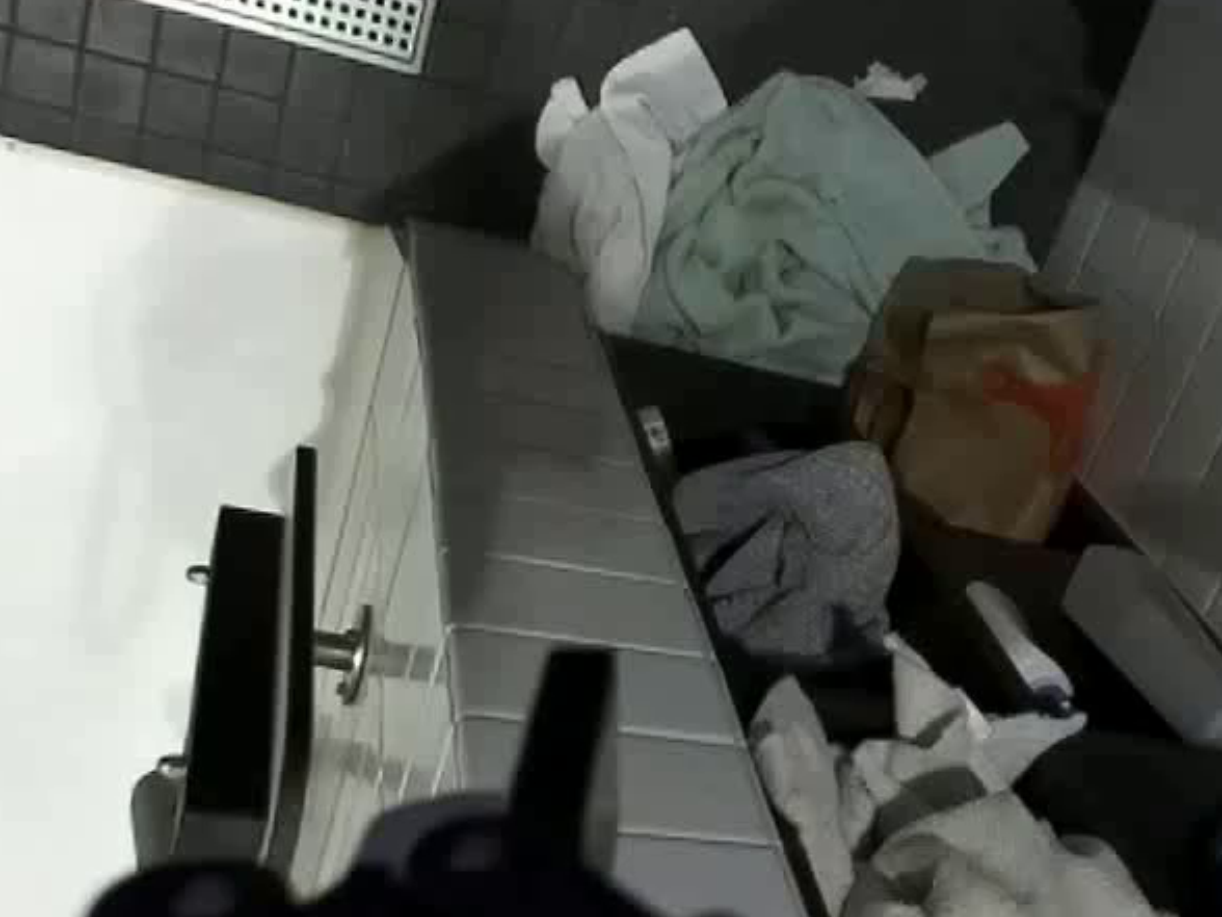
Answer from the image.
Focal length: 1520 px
Quick one: is the brown paper bag under 30 cm wide? Return a boolean.
Answer:
true
The brown paper bag — depth?
Answer:
approx. 122 cm
The white cloth near (607,146) or the grey cloth near (782,510), which one's closer?
Answer:
the grey cloth
